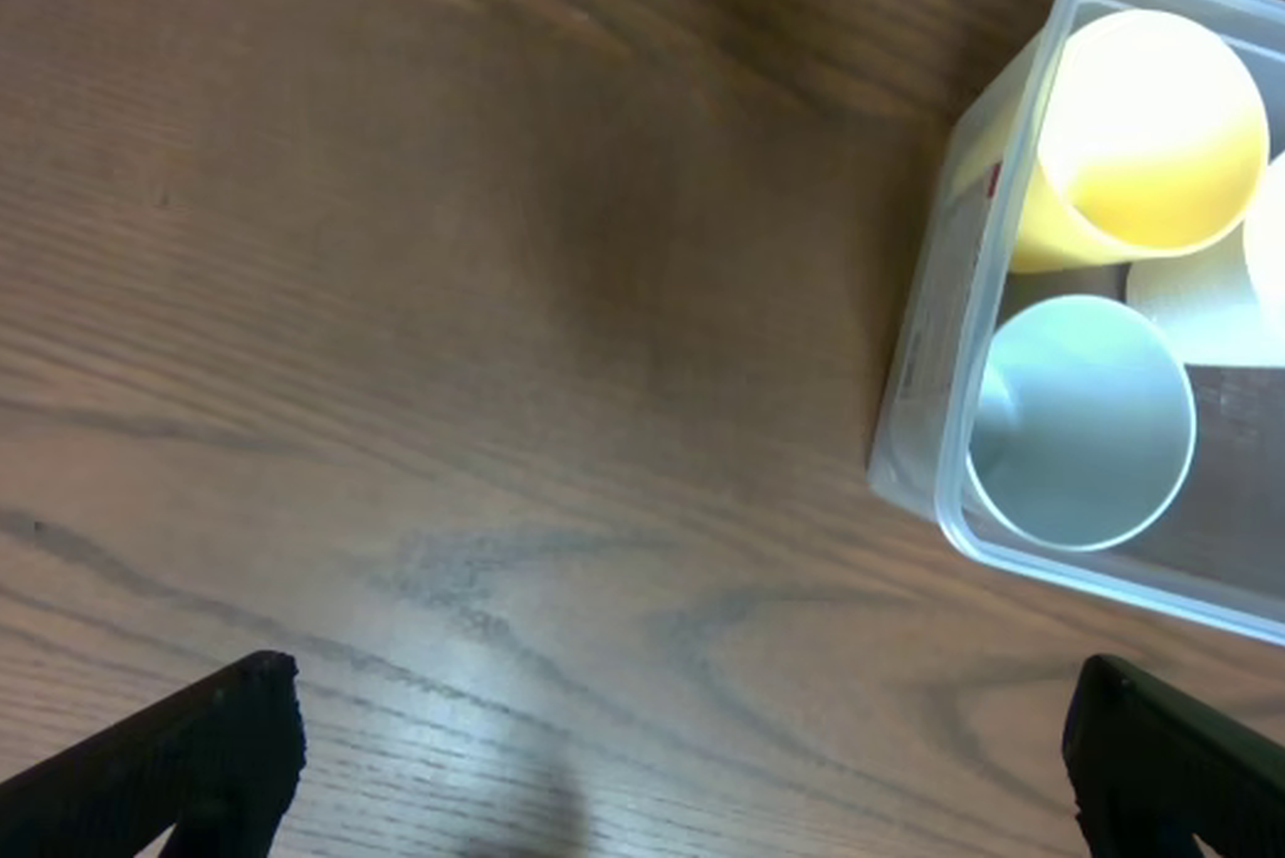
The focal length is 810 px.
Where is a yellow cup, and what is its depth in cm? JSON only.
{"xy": [1152, 149], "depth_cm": 27.1}
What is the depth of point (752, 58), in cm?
32.1
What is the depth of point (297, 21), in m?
0.303
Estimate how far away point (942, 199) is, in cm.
31.6
